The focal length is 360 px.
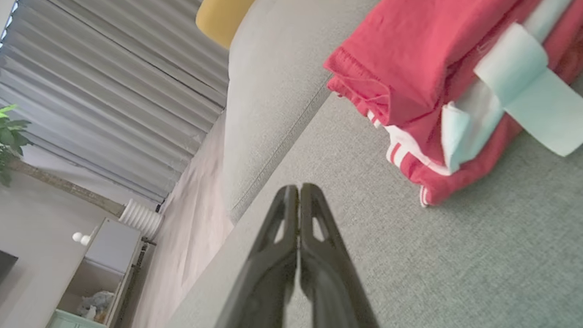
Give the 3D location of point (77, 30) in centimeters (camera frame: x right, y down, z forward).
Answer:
(-197.0, -123.3, 331.4)

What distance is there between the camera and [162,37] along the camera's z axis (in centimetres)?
343.4

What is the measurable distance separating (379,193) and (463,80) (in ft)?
0.291

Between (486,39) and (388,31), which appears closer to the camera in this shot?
(486,39)

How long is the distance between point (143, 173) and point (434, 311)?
4.161 meters

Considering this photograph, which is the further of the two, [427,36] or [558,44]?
[427,36]

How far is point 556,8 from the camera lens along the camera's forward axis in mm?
146

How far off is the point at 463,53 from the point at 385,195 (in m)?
0.096

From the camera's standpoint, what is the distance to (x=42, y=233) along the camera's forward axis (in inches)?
114.70

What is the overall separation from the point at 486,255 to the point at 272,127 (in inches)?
20.22

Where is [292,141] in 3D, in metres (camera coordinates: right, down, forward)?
(0.003, -0.038, 0.609)

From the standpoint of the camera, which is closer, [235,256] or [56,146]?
[235,256]

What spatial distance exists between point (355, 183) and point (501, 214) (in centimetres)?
11.0

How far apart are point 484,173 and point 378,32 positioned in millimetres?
100

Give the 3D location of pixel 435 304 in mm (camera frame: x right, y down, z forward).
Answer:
(66, 64, 162)

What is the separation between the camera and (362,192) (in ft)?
0.799

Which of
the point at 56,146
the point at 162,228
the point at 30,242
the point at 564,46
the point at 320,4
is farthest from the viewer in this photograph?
the point at 56,146

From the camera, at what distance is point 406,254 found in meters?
0.188

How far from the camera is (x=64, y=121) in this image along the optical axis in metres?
3.633

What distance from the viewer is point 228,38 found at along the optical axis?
2.748 metres

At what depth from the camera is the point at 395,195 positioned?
0.711 ft

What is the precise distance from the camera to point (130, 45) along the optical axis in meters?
3.425

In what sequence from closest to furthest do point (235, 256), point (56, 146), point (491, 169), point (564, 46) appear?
point (564, 46) < point (491, 169) < point (235, 256) < point (56, 146)
